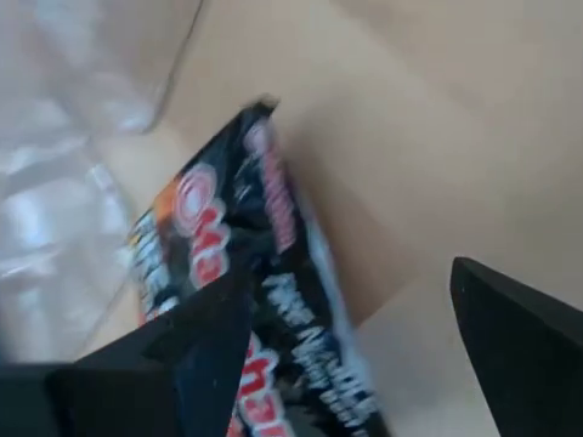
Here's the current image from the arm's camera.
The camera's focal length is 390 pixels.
Would the gripper still be short of the carried packet near [227, 222] after advancing 40 mm in the direction it points?
no
What is the lateral distance, with direction, from the gripper tips to the carried packet near [227, 222]? No need to be exact.
Should be 38 mm left.
